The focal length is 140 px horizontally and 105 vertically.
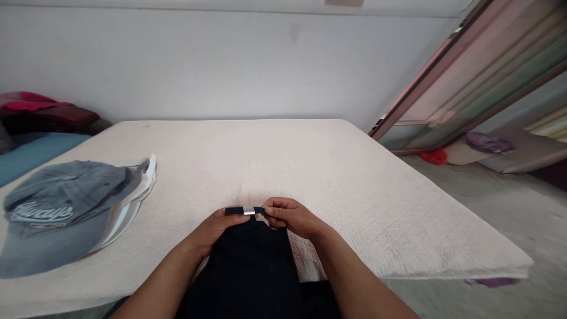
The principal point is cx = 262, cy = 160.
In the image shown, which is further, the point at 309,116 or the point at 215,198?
the point at 309,116

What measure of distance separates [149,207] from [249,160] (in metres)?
0.333

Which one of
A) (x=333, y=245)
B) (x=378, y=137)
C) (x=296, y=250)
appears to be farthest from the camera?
(x=378, y=137)

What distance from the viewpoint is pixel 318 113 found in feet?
2.917

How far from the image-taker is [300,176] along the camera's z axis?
458 millimetres

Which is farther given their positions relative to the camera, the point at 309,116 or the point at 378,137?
the point at 378,137

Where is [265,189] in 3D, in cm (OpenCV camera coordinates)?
(0.9, 11.6, 41.6)

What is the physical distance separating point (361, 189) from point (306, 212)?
0.283 metres

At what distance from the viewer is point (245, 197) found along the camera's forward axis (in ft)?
1.292

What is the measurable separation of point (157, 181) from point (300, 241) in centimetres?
45.4

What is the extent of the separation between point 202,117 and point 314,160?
677 mm

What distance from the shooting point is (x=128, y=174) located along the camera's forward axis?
0.352 meters

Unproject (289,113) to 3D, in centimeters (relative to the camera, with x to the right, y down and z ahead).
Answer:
(16.3, -38.5, 86.6)

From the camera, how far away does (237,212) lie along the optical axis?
0.239 meters

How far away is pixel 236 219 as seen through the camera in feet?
0.768

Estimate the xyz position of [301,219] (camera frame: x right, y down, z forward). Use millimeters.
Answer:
(63, 132, 233)

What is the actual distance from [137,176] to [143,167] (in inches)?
3.66

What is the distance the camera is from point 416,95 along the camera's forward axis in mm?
744

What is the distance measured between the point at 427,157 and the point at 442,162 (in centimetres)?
12.2

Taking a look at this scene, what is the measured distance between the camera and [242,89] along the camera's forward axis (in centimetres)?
74.2

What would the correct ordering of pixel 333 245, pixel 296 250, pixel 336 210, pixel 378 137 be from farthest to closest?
pixel 378 137 → pixel 336 210 → pixel 296 250 → pixel 333 245

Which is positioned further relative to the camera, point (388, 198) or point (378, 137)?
point (378, 137)

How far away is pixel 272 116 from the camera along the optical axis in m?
0.869
